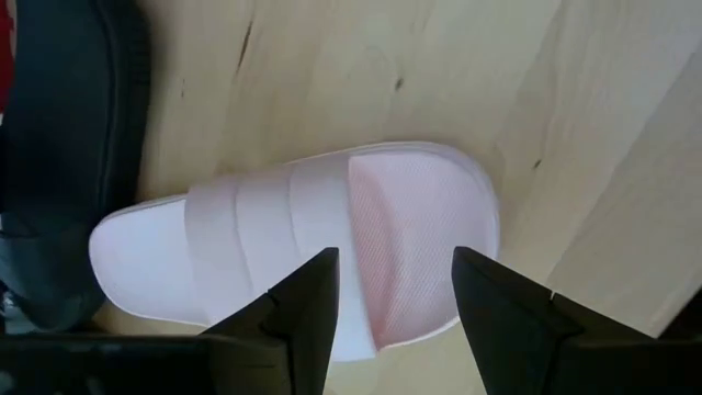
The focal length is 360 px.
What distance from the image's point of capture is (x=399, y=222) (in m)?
0.164

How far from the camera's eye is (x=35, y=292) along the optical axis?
247 mm

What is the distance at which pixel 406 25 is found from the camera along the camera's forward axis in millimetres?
162

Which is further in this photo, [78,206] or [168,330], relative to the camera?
[168,330]

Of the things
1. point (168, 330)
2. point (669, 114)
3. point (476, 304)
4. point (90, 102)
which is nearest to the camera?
point (476, 304)

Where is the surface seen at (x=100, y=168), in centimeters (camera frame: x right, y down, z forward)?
(-15.5, -2.0, 21.5)

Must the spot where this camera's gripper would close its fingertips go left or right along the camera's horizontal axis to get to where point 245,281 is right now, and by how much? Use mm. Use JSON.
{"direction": "left", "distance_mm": 59}

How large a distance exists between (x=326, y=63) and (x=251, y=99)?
0.161 feet

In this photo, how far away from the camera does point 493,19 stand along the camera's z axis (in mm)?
149

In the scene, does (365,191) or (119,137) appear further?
(119,137)

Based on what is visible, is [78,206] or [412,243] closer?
[412,243]

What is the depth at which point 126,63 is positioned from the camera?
0.633ft

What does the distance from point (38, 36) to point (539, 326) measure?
0.917 feet

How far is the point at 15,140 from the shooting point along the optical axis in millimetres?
233

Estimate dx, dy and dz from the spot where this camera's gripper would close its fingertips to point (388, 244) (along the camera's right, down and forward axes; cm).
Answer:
(0.6, 0.1, 5.8)

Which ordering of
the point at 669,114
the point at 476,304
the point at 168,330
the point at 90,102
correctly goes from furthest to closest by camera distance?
the point at 168,330, the point at 90,102, the point at 669,114, the point at 476,304

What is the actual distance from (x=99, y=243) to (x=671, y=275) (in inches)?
12.21

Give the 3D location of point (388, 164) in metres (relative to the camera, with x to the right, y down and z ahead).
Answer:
(0.015, -0.017, 0.159)

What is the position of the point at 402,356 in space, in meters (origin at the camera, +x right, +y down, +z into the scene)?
(0.027, 0.089, 0.203)

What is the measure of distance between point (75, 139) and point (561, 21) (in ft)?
0.874

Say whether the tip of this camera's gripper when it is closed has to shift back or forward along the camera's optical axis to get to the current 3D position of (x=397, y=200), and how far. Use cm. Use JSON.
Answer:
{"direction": "forward", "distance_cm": 5.3}

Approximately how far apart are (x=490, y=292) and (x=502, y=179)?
0.323 feet

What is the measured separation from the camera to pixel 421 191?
0.517ft

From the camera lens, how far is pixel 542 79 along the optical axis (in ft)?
0.486

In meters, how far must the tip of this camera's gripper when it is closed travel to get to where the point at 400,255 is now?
0.060

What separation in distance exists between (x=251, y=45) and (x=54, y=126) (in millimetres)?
139

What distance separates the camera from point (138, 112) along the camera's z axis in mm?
216
